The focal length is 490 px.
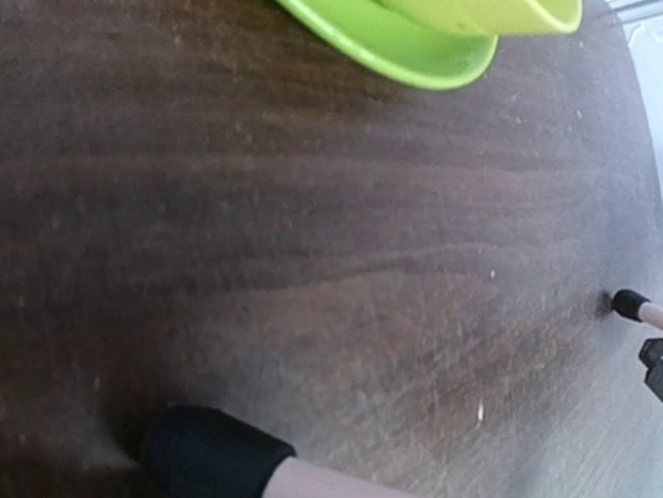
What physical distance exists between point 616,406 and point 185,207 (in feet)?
1.125

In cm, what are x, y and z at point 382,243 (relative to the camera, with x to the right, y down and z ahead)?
(1.5, -0.2, 14.2)

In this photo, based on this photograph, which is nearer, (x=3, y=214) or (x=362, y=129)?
(x=3, y=214)

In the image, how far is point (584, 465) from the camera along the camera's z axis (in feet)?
0.847

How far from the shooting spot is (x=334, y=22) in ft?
0.371

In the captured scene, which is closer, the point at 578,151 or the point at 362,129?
the point at 362,129

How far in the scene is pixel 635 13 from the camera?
0.536m

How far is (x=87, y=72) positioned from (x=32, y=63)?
0.012 metres

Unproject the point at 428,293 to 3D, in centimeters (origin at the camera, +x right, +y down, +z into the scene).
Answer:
(3.1, 1.4, 15.5)

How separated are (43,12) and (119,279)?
59 mm

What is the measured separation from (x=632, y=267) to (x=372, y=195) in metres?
0.331

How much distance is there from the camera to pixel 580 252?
0.864ft

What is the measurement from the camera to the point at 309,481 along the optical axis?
0.075m

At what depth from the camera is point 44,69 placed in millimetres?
82

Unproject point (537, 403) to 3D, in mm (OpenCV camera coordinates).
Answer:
(98, 70, 209)

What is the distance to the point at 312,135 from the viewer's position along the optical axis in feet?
0.420

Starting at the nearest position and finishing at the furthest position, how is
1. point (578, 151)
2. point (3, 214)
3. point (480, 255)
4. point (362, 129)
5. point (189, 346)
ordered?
1. point (3, 214)
2. point (189, 346)
3. point (362, 129)
4. point (480, 255)
5. point (578, 151)

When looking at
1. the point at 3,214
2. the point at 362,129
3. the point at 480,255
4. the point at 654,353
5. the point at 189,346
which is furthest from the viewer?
the point at 654,353

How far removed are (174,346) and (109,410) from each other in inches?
0.75

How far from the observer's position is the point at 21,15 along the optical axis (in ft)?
0.258

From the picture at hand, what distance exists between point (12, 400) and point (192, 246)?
48 millimetres

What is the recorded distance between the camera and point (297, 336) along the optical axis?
118mm
